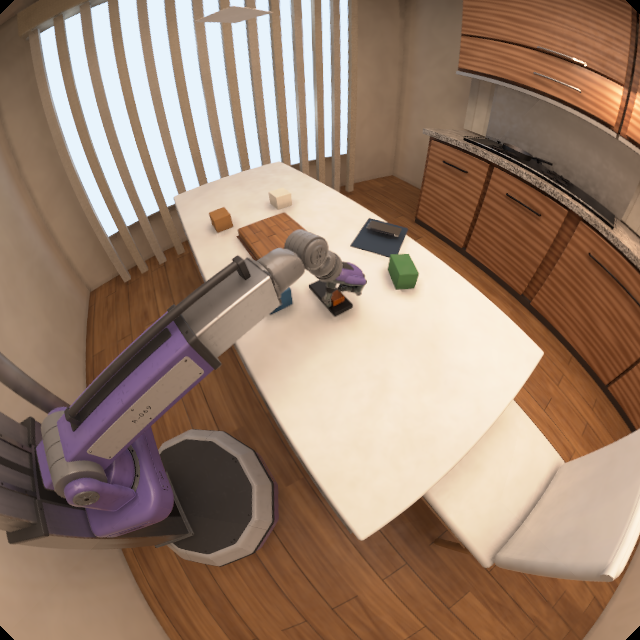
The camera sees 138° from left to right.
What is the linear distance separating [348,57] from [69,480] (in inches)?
115.27

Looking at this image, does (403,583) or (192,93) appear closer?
(403,583)

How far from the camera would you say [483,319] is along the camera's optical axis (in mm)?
664

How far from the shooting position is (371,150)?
2667mm

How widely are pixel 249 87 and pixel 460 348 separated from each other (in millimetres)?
2269

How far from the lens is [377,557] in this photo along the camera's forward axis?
811 mm

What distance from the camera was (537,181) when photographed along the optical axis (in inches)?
43.86

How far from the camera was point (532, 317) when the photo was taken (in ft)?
5.221

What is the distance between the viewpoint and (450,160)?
64.36 inches

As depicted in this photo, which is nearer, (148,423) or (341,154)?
(148,423)

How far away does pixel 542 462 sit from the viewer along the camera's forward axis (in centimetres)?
61.0

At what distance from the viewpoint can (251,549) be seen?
2.328 ft

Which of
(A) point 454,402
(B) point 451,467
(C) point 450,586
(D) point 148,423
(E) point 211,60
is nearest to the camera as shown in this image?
(D) point 148,423

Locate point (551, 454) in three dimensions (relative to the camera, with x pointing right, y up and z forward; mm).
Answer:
(840, -488, 619)

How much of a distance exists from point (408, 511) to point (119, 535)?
3.633 ft

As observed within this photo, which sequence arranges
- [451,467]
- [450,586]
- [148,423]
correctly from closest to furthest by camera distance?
[148,423], [451,467], [450,586]

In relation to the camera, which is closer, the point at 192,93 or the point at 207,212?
the point at 207,212

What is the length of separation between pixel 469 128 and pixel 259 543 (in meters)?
3.218

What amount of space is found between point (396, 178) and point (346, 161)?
100.4cm

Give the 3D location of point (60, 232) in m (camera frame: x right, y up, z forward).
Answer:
(-2.171, 0.732, 1.386)

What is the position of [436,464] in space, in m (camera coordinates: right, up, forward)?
(0.233, -0.289, 0.444)

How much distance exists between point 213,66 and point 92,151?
104.7cm

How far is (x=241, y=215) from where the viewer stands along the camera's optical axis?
1032 mm
